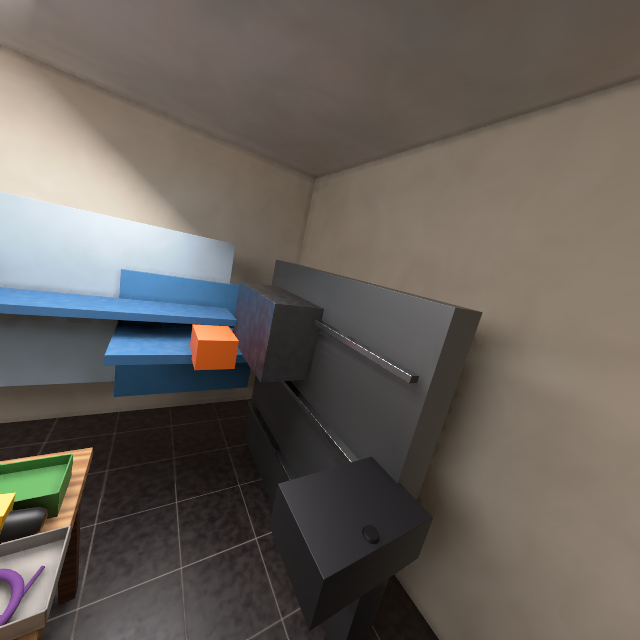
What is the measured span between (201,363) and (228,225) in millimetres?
1560

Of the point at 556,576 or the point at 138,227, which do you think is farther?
the point at 138,227

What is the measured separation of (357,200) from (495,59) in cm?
126.0

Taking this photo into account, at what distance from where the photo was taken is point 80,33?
132.8 cm

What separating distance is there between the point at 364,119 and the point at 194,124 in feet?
4.77

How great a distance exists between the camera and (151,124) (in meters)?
2.03

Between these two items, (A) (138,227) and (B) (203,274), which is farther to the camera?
(B) (203,274)

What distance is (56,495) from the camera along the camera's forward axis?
85.5 cm

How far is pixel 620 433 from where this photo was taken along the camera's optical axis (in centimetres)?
90.1

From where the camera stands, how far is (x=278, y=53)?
117.1 cm

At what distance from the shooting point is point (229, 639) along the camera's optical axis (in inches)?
47.65

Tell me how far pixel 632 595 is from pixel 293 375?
1.47 metres

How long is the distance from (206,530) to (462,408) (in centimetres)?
170.4

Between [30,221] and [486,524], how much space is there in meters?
2.86

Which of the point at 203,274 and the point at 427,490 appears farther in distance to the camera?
the point at 203,274

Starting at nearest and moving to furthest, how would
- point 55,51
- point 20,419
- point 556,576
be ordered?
point 556,576 → point 55,51 → point 20,419

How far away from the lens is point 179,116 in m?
2.03

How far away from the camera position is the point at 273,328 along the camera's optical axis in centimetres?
138.5

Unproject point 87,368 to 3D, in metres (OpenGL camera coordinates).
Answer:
(-1.611, -0.336, -1.819)

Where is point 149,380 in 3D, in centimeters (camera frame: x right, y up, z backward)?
(-131.7, -46.7, -202.9)

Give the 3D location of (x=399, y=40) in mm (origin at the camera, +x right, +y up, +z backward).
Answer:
(296, 1040, -977)

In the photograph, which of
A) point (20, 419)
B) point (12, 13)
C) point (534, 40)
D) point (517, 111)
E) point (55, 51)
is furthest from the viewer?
point (20, 419)

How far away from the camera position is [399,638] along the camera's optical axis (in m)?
1.34
